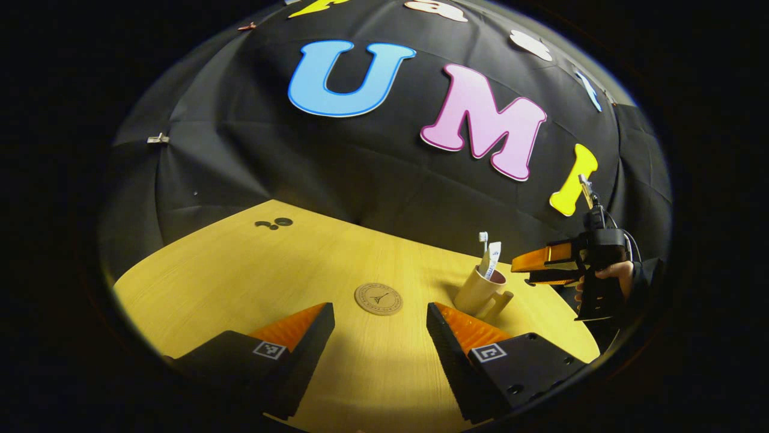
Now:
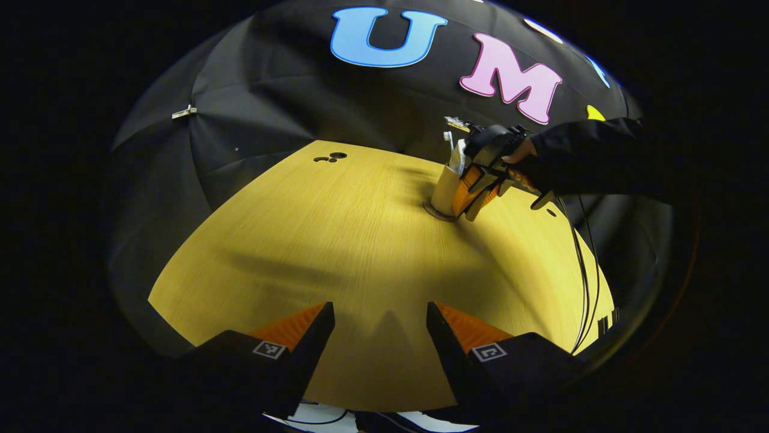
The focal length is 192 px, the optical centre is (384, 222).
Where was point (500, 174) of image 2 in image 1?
moved
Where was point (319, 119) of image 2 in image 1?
[275, 175]
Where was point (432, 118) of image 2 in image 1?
[387, 183]
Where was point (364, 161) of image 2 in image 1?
[308, 232]
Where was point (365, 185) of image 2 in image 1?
[290, 261]
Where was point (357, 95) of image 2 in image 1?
[310, 152]
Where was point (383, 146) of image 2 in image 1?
[335, 212]
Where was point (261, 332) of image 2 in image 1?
on the gripper
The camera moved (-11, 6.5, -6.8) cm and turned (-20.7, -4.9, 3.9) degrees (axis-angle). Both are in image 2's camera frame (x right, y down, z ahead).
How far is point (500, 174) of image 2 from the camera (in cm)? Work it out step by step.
Same point in image 1: it moved, so can't triangulate
Depth ≈ 27.5 cm
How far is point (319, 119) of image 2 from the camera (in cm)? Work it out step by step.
Same point in image 1: (275, 175)
Lens distortion: too large to triangulate
Depth ≈ 53.0 cm
